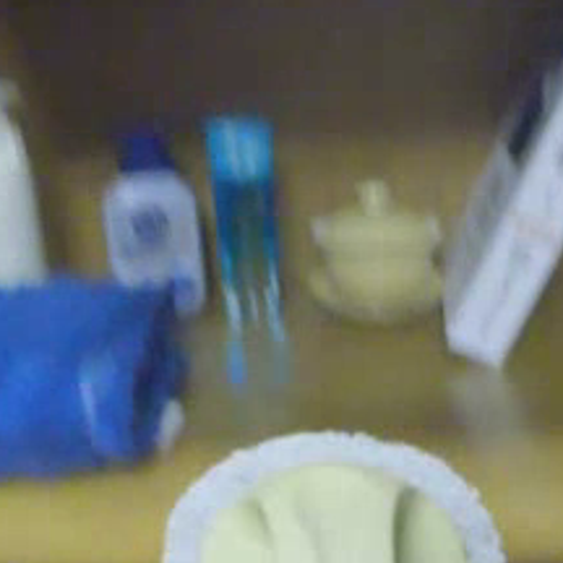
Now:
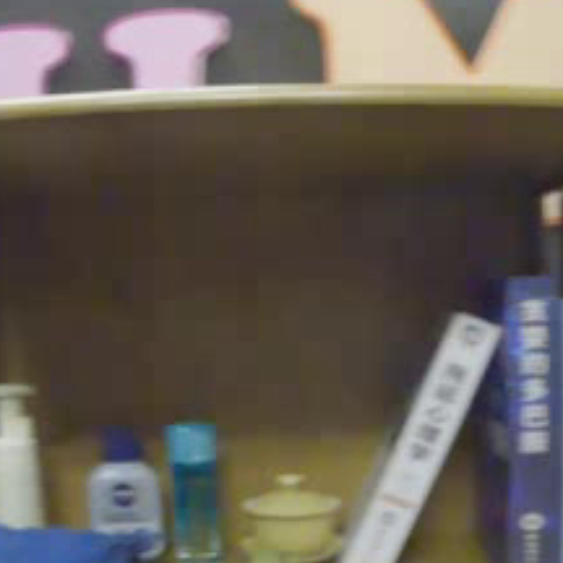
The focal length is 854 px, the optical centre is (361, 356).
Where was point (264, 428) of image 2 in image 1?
[338, 127]
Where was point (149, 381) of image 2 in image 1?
[180, 80]
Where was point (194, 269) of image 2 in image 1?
out of view
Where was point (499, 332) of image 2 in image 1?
out of view
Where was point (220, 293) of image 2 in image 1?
out of view
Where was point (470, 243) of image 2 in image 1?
out of view
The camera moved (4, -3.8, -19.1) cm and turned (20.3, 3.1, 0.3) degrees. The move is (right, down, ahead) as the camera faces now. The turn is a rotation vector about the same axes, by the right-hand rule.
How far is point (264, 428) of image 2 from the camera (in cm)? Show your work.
Same point in image 1: (338, 127)
Lens distortion: too large to triangulate
Depth ≈ 80.3 cm
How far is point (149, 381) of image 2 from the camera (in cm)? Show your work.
Same point in image 1: (180, 80)
Lens distortion: too large to triangulate
Depth ≈ 79.1 cm
